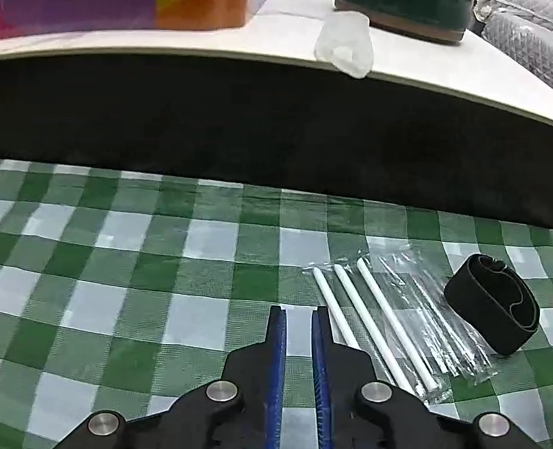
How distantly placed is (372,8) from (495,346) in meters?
0.30

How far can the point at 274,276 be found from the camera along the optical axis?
0.22m

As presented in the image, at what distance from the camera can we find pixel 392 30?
1.012 feet

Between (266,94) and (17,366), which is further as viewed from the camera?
(266,94)

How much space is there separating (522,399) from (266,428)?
175 mm

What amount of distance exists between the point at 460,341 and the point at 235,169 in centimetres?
18.1

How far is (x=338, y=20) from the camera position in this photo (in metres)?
0.28

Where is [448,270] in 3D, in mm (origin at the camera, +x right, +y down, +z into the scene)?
(113, 30, 233)

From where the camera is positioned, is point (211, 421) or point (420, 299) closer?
point (211, 421)

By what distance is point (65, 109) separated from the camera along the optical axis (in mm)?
232

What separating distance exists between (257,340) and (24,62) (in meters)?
0.24

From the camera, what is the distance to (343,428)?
0.07m

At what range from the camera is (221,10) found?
228 mm

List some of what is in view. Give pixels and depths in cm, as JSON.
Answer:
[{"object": "white straws", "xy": [367, 323], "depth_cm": 19.7}]

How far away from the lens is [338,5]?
333 mm

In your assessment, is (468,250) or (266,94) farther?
(468,250)

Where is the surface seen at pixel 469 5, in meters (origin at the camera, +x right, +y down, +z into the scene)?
(0.190, -0.221, 0.301)

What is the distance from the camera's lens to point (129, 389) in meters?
0.15
